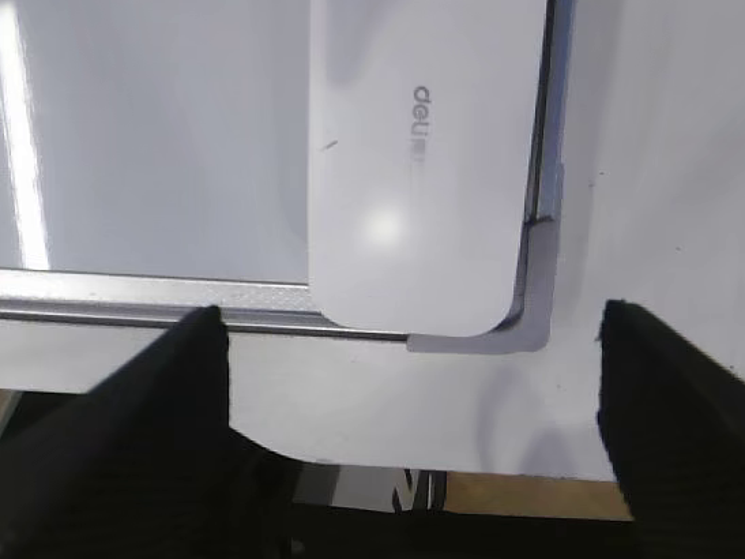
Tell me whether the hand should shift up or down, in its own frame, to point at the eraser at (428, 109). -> Up
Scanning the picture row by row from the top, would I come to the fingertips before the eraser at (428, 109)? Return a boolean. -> False
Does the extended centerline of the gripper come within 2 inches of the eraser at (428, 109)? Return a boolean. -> True
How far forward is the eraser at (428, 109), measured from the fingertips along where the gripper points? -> 7.6 centimeters
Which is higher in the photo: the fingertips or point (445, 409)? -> The fingertips
